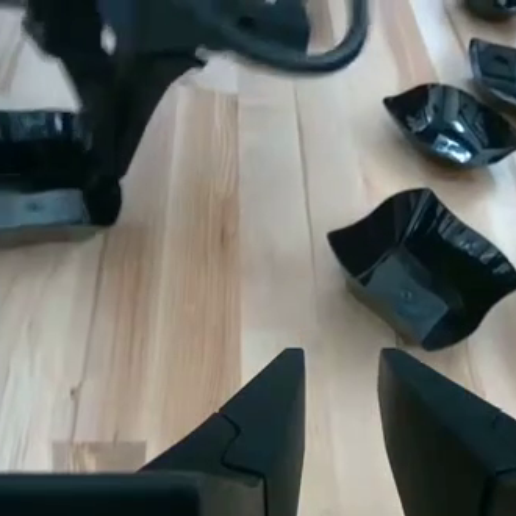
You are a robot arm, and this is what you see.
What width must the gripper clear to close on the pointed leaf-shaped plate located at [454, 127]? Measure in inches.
about 3.4 in
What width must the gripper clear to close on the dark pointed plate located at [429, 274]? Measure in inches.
about 3.4 in
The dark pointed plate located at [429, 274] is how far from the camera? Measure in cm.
about 30.8 cm
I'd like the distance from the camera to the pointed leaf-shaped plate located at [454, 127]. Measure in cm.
about 36.7 cm
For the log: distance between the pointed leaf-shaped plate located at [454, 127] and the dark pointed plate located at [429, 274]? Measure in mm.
about 128 mm
